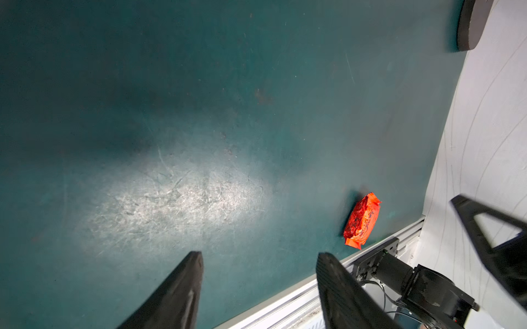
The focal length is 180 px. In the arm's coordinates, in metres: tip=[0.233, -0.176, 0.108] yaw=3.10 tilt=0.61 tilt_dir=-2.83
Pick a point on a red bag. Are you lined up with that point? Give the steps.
Red bag: at (362, 220)
Spot straight below the gripper: (203, 191)
Offset right in the image ≈ 0.253 m
Offset up in the image ≈ -0.106 m
Image right, in the arm's axes = (cos(yaw), sin(yaw)) = (cos(3.10), sin(3.10)) = (-0.999, 0.042)
Image up, in the arm's axes = (-sin(yaw), cos(yaw)) = (-0.042, -0.999)
Move = offset right × image right + offset up × image up = 0.253 × (-0.999, 0.042) + (-0.106) × (-0.042, -0.999) = (-0.248, 0.117) m
New position = tip + move = (0.233, -0.176) + (-0.248, 0.117) = (-0.015, -0.059) m
Length of the move = √((-0.248)² + 0.117²) = 0.274 m
Lined up (within 0.02 m)? 0.274 ≥ 0.02, so no
